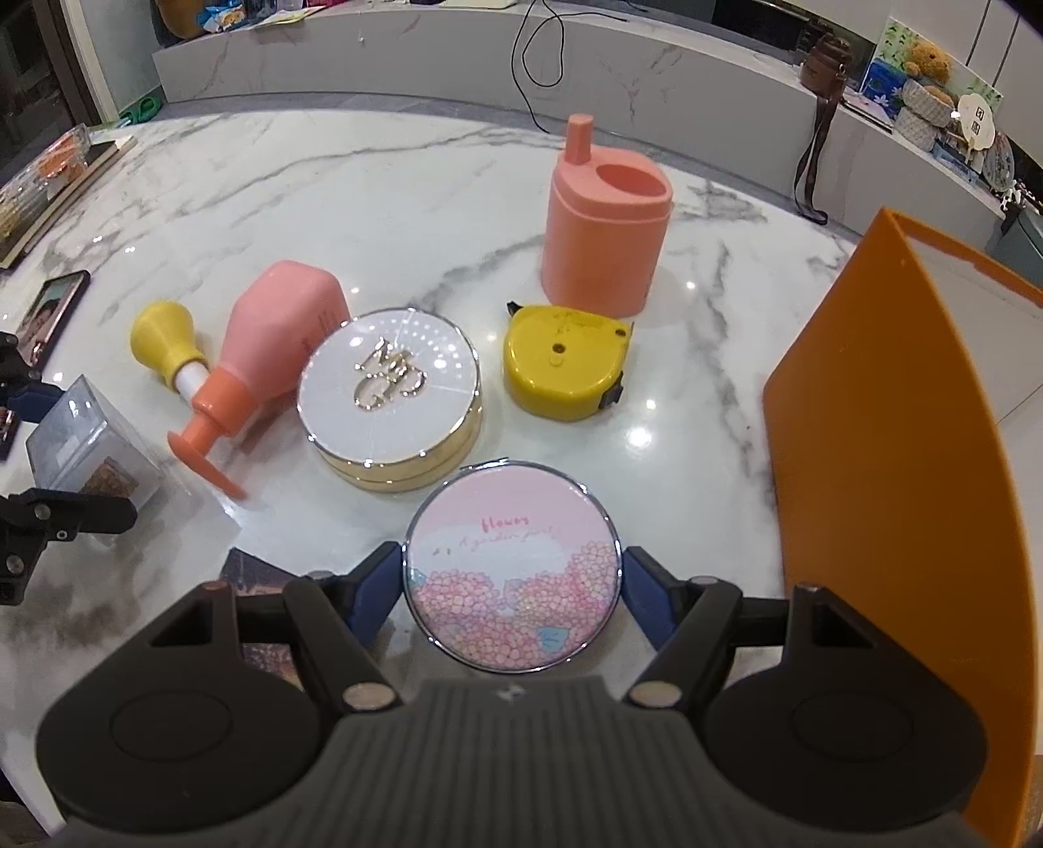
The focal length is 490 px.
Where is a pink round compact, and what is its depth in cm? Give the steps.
Position in the image: (512, 552)
Endpoints: (404, 566), (620, 566)
Size in pixels = 620 - 404 = 216 px
Actual size ≈ 6.0 cm
Distance = focal length · actual size / size in pixels = 490 · 6.0 / 216 = 13.6 cm
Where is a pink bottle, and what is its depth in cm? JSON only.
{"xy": [610, 198], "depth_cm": 17.6}
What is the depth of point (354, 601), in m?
0.102
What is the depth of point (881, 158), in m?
0.752
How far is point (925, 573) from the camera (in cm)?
9.2
